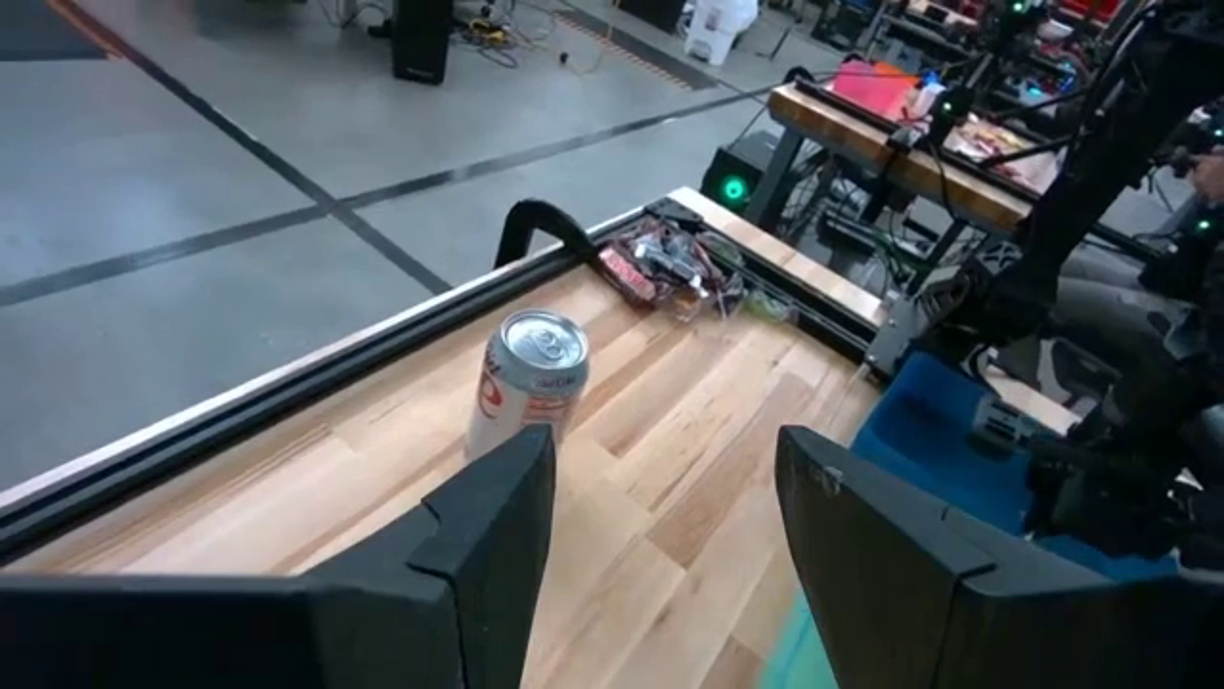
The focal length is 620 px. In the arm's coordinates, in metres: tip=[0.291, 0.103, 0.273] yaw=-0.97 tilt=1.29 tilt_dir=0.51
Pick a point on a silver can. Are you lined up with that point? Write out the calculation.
Silver can: at (538, 356)
Spot straight below the gripper: below the image
Gap right in the image ~ -0.014 m
Gap up in the image ~ 0.215 m
Image right, in the arm's axes = (cos(yaw), sin(yaw)) = (cos(-0.97), sin(-0.97)) = (0.565, -0.825)
Image up, in the arm's axes = (-sin(yaw), cos(yaw)) = (0.825, 0.565)
Move = gap right * image right + gap up * image up = -0.014 * (0.565, -0.825) + 0.215 * (0.825, 0.565) = (0.169, 0.133) m
Goal = tip + move = (0.291, 0.103) + (0.169, 0.133) = (0.460, 0.236) m
Length of the move = sqrt(0.169**2 + 0.133**2) = 0.215 m
Lined up (within 0.02 m)? 0.215 >= 0.02, so no
